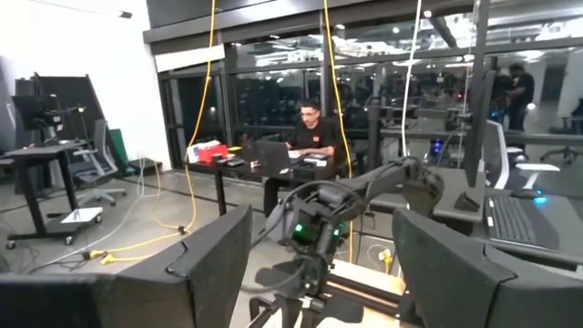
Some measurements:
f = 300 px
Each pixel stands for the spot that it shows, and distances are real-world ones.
Q: How far would I have to move to get from point (77,128) to point (48,107) in a straight line? Tell me briefly.
A: Roughly 34 cm in a straight line.
Q: what is distance of point (252,43) to the camera
Tell me briefly.
A: Maybe 407 cm.
Q: Find the real distance, not the image one, between point (441,206) and point (254,255). Tell me briefly.
A: About 186 cm, straight-line.
Q: Does point (441,206) appear closer to the camera than point (393,279) in this picture? (Y/N)
A: N
Q: I want to know how far point (77,128) is from the camera. Tell me briefly.
A: Point (77,128) sits about 314 cm away.
Q: Estimate the true distance between point (252,43) and point (393,279). Tell me briefly.
A: Estimated: 386 cm.
Q: Ranking point (254,255) and point (97,24) by distance from the camera, which comes out farther? Tell me briefly.
A: Point (97,24) is the more distant one.
Q: What is the depth value of point (48,107)? Tell me briefly.
A: 287 cm from the camera.
